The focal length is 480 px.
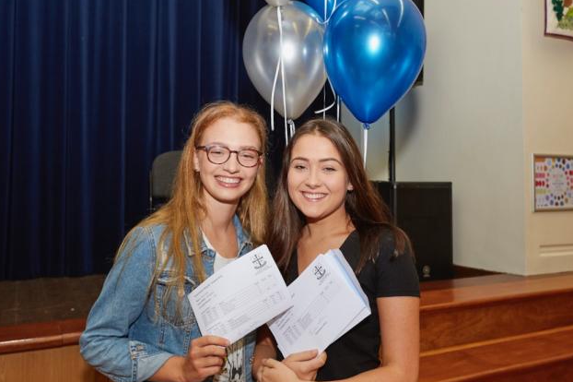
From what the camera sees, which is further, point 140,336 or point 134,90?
point 134,90

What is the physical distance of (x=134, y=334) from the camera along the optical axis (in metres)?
0.97

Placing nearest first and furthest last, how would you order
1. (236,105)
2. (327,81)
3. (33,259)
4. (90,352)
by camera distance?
(90,352) → (236,105) → (33,259) → (327,81)

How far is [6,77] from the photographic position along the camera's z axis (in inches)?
120

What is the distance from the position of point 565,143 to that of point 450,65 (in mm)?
909

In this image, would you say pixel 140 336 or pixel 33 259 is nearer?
pixel 140 336

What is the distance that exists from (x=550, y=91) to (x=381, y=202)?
2.52 meters

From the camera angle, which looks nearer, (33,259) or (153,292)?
(153,292)

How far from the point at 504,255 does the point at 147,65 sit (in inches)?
108

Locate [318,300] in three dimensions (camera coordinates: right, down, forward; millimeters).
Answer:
(61, 208, 913)

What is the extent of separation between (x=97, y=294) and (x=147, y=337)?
1807mm

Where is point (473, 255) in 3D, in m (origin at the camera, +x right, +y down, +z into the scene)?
(1.26, 0.43, 3.26)

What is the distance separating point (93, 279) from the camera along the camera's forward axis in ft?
10.3

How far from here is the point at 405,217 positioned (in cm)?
289

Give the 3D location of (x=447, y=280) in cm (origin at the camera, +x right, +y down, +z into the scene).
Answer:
(96, 53, 286)

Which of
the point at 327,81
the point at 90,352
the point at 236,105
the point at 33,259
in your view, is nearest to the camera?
the point at 90,352

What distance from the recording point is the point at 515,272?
9.80 ft

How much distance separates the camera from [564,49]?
10.5ft

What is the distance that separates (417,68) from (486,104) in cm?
151

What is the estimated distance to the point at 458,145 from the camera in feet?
11.0

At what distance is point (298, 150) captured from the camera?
3.50 ft

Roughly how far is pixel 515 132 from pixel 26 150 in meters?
3.13

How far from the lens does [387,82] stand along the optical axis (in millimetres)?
1827
